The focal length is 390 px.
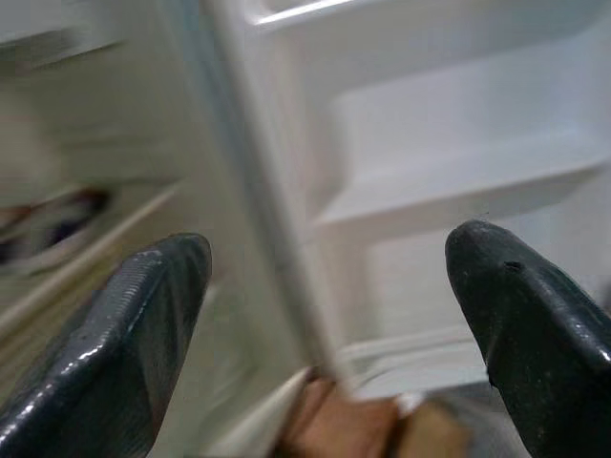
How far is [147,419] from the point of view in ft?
0.224

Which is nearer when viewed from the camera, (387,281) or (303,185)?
(303,185)

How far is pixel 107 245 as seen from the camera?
0.480 metres

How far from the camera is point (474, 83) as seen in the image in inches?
15.73

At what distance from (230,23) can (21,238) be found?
314 millimetres

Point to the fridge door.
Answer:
(430, 182)

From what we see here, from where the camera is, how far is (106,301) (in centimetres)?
6.3

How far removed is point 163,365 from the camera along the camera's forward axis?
0.073 m

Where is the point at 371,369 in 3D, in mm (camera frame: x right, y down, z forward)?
(100, 216, 599)

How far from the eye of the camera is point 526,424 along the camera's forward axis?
0.233ft

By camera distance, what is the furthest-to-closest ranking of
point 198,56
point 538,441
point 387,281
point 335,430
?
point 335,430, point 387,281, point 198,56, point 538,441

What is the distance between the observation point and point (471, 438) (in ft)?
2.799

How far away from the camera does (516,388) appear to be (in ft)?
0.240

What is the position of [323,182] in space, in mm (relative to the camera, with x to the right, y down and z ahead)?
(19, -57, 466)

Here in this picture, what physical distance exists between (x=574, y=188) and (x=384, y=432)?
1.955 ft

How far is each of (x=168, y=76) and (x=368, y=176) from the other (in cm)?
26.1

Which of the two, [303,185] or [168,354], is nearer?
[168,354]
